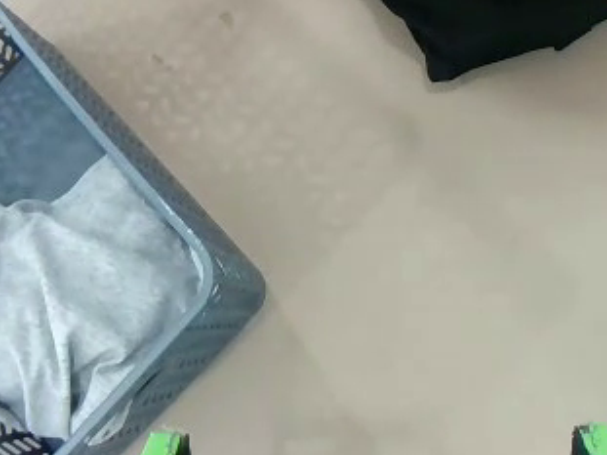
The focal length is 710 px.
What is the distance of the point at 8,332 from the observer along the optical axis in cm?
35.9

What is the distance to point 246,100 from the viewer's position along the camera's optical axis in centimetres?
48.0

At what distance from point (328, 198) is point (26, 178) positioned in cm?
23.5

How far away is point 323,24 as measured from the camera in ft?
1.557

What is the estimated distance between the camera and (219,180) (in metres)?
0.477

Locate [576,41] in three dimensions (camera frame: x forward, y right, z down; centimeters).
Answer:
(43.1, 17.9, -12.3)

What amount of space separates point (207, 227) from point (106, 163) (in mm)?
92

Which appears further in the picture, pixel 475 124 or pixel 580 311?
pixel 475 124

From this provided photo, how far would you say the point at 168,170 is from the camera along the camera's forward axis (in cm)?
48.8

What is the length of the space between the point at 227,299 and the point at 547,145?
22.1 cm

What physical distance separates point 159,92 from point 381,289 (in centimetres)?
21.3

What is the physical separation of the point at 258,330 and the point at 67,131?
0.209m

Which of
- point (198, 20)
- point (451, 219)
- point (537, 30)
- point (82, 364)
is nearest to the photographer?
point (82, 364)

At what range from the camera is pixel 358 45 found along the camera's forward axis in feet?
1.530

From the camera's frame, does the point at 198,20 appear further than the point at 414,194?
Yes

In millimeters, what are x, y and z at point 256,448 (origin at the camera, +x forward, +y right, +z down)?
(447, -32, 144)

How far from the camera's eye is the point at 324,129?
18.26 inches

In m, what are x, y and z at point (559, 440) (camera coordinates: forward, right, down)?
(0.402, 0.156, 0.133)

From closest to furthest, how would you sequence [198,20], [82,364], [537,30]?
1. [82,364]
2. [537,30]
3. [198,20]

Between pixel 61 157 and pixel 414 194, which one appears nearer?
pixel 414 194

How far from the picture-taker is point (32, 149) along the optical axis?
0.512 meters

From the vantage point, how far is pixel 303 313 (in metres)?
0.451
